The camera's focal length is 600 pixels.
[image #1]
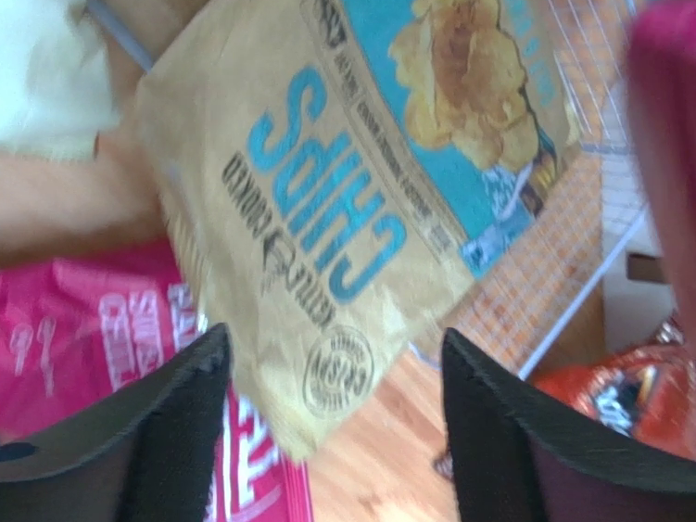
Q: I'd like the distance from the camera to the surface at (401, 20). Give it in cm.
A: 28.9 cm
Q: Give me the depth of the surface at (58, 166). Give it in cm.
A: 26.3 cm
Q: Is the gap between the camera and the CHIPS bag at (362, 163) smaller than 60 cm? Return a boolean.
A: True
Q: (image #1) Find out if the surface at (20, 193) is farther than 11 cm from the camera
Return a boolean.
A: True
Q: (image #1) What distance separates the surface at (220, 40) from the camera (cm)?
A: 25.5 cm
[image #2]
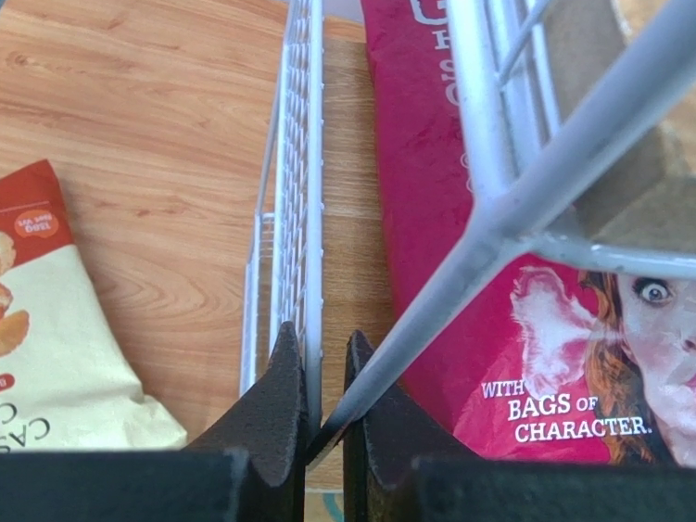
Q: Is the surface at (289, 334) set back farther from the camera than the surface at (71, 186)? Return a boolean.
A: False
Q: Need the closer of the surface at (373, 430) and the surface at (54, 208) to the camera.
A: The surface at (373, 430)
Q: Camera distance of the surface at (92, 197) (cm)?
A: 47.4 cm
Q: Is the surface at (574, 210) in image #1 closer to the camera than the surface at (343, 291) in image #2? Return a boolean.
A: False
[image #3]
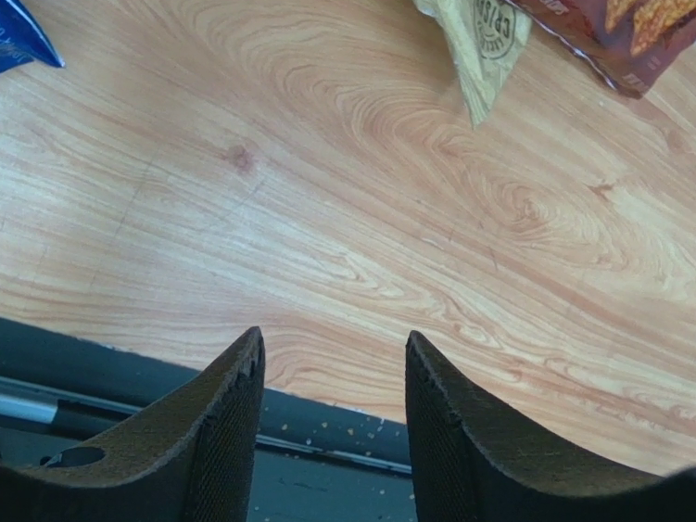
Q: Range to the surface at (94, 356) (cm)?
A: 30.8 cm
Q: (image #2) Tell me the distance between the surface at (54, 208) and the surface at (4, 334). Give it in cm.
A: 10.3 cm
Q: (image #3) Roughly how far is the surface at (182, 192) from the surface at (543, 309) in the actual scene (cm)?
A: 27.0 cm
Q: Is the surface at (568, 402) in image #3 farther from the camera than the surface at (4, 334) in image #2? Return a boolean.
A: True
